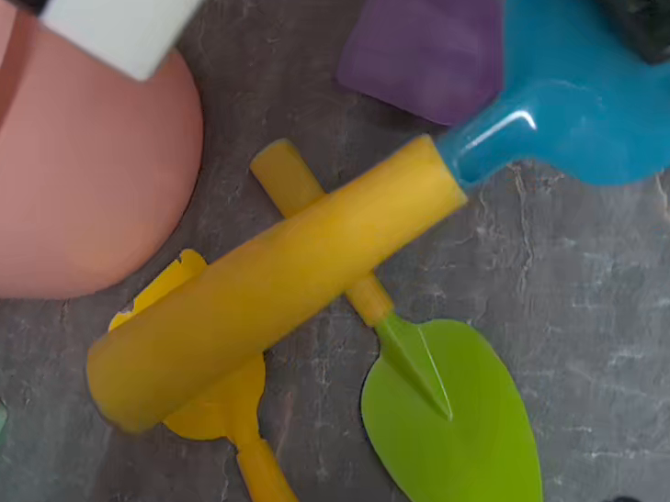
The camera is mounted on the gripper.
[INFO] object length the yellow handle at (284, 275) (cm): 10
[INFO] the yellow handle at (284, 275) - width (cm): 2
[INFO] spatial distance the yellow handle at (284, 275) to the green trowel at (443, 409) (cm): 18
[INFO] the green trowel at (443, 409) range from camera (cm): 29
